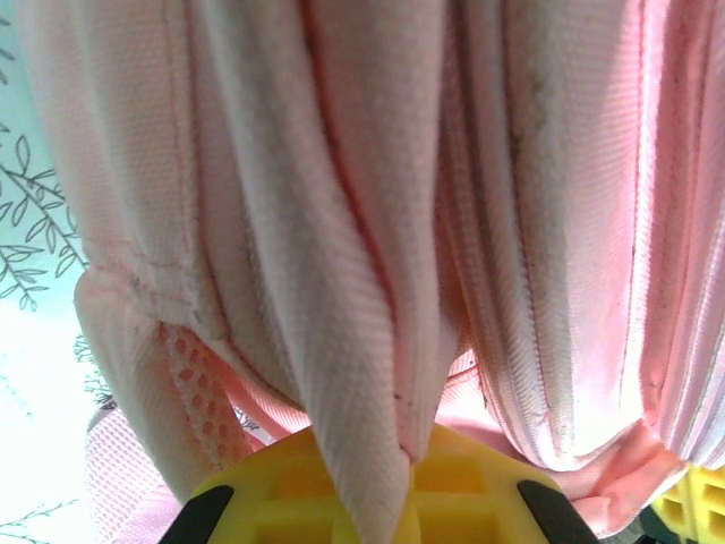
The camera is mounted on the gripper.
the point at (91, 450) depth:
0.127 m
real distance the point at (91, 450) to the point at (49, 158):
0.084 m
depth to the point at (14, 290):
0.101 m
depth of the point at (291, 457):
0.072 m
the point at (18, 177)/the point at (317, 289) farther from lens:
the point at (18, 177)
